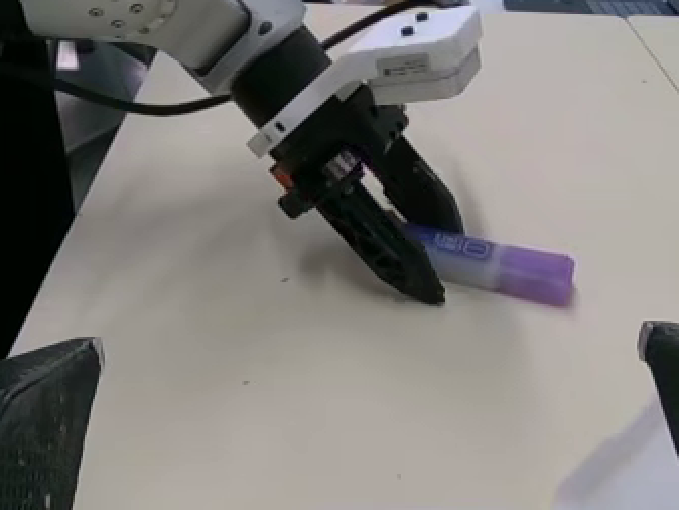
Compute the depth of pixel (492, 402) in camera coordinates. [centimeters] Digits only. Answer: 33.1
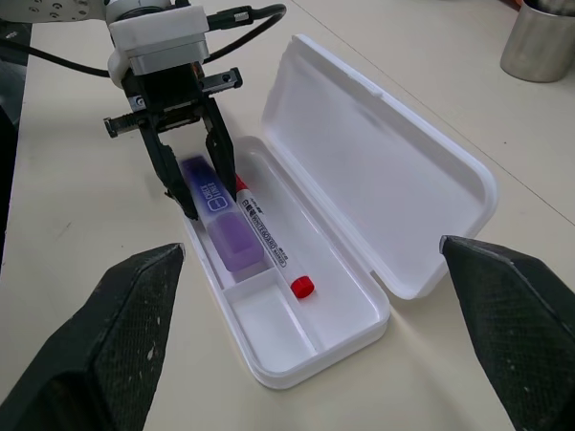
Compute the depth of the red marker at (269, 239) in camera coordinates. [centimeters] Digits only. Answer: 25.0
